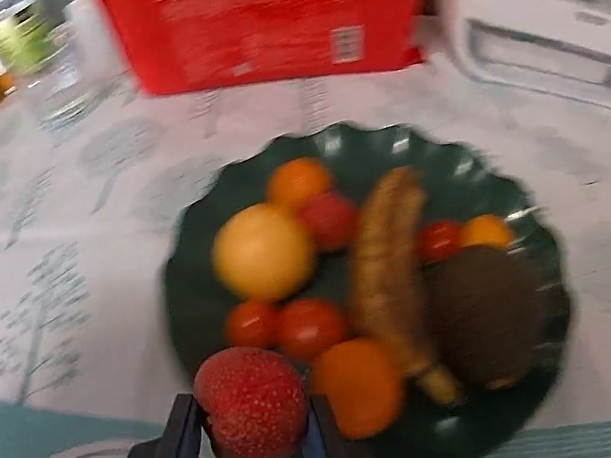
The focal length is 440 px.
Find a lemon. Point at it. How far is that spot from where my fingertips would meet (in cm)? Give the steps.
Where the fingertips would meet: pixel (254, 413), depth ≈ 12.9 cm
Lemon: pixel (262, 250), depth ≈ 22.5 cm
Forward = object depth − fingertip depth = 22.5 − 12.9 = 9.6 cm
Right of the fingertips ≈ 0.5 cm
Down from the fingertips ≈ -5.8 cm
Distance = √(forward² + right² + down²) = √(9.6² + 0.5² + (-5.8)²) = 11.2 cm
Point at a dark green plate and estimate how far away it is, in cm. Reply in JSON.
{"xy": [429, 438], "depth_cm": 18.9}
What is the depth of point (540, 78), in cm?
32.8
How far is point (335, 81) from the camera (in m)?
0.378
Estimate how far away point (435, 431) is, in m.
0.191
